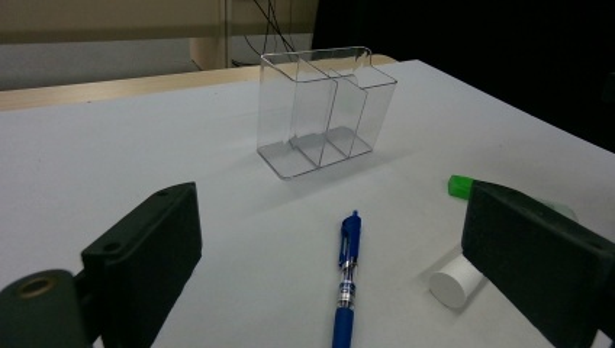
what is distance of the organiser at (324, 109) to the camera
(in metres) Roughly 0.274 metres
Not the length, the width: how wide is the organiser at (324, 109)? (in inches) Roughly 5.2 inches
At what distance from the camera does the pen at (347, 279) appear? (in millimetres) Roughly 221 millimetres
